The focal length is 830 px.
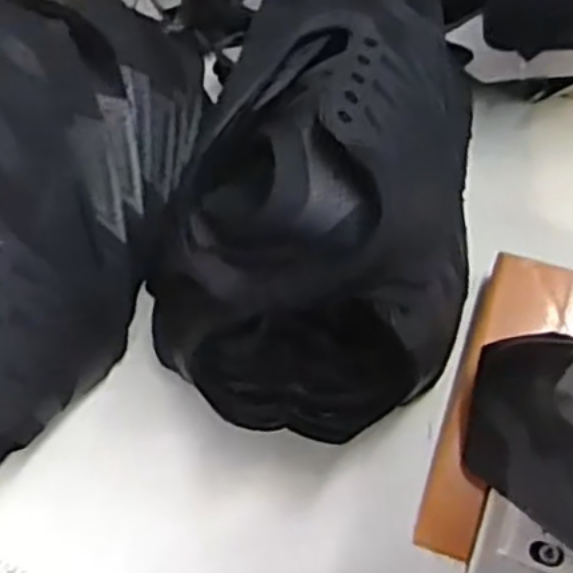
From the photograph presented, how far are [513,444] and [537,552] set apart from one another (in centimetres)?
5.7

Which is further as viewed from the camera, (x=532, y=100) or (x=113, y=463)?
(x=532, y=100)

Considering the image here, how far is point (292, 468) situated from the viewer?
1.601 ft

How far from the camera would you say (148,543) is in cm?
45.5

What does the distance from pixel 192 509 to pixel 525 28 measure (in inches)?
15.70

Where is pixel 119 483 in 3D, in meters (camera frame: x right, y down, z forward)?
(-0.099, 0.116, 0.479)

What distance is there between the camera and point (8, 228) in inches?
17.23

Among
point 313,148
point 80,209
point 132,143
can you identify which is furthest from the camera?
point 132,143

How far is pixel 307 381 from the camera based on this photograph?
436 millimetres

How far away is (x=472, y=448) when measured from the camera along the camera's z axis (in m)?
0.470

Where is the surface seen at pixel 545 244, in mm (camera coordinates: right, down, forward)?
(183, -29, 595)

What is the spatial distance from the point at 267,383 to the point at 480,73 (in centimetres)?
32.6

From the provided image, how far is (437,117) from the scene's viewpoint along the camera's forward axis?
48.2cm

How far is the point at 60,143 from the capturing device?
453mm

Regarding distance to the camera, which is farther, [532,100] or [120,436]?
[532,100]

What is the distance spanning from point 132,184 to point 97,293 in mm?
85

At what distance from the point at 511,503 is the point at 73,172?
0.987ft

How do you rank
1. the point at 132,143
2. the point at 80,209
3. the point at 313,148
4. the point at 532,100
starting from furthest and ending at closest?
the point at 532,100 → the point at 132,143 → the point at 80,209 → the point at 313,148

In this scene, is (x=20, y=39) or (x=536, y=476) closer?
(x=536, y=476)

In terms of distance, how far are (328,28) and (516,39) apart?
18.1 cm

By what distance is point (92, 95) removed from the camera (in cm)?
50.5

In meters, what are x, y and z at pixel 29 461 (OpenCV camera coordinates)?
(-0.155, 0.106, 0.487)

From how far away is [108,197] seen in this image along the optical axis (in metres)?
0.502
